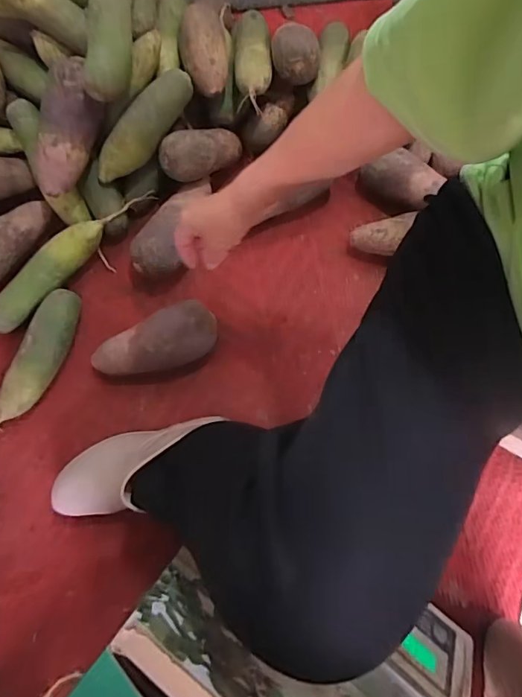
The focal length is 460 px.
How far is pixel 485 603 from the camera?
641mm

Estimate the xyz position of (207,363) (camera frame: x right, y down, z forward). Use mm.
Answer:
(-76, 10, 695)

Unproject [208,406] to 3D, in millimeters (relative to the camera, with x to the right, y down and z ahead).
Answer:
(-72, 70, 674)

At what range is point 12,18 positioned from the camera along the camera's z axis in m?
0.622

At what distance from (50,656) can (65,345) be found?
1.213 feet

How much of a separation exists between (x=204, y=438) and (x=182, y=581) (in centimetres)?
12.1

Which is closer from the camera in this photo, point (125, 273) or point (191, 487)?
point (191, 487)

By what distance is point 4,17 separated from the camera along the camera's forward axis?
62.3 centimetres

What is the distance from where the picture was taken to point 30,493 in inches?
26.62

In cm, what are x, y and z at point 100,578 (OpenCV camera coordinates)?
(-20.3, 28.0, 65.7)

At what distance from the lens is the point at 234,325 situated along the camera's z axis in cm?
70.9

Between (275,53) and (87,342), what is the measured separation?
522 millimetres

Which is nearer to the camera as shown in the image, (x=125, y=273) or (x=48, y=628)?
(x=48, y=628)

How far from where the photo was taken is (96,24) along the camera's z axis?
21.08 inches

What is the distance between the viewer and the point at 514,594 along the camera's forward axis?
25.28 inches

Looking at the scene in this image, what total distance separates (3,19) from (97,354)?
52.0 centimetres

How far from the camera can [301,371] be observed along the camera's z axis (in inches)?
27.03

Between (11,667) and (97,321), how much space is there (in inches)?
16.82

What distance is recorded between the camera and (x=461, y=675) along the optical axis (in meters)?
0.588

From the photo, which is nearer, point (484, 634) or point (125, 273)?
point (484, 634)

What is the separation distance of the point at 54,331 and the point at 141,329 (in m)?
0.126
